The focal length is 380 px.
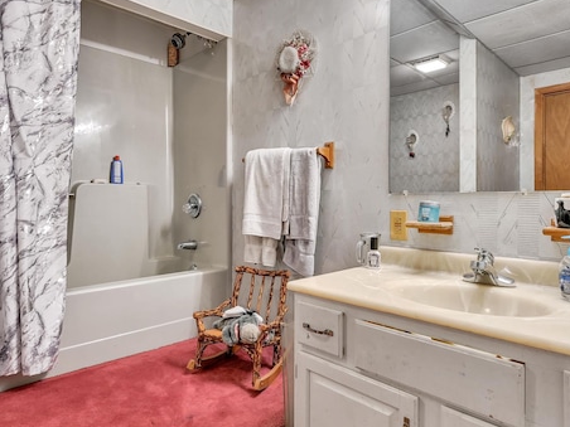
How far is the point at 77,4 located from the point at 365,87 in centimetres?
154

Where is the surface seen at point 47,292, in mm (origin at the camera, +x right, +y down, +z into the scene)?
(-1127, 378, 1820)

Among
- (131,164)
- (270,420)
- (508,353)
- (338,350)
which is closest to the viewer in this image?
(508,353)

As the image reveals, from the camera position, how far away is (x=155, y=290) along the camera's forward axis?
2.26 m

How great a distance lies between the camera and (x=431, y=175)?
1.53 metres

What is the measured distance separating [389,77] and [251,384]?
5.05ft

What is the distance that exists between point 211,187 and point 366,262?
1446mm

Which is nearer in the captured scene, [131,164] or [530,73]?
[530,73]

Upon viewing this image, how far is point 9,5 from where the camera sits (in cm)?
177

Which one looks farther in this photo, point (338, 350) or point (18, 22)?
point (18, 22)

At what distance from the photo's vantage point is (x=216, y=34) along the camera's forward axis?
98.5 inches

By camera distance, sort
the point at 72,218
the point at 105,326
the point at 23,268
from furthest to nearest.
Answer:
the point at 72,218 → the point at 105,326 → the point at 23,268

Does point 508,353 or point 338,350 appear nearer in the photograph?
point 508,353

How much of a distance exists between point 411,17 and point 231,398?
1.81m

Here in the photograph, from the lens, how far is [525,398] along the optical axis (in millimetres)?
760

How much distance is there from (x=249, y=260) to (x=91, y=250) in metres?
1.09

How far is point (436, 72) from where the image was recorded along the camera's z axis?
59.8 inches

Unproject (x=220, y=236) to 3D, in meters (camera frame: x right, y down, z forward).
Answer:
(-0.44, 0.16, 2.59)

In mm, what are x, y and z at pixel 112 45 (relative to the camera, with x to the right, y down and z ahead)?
(-1261, -1230, 2814)

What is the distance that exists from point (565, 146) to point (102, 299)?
7.16ft

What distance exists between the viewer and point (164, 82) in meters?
3.08

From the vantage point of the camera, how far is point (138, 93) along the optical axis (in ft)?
9.70

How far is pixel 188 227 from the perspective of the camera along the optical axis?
2.89 metres
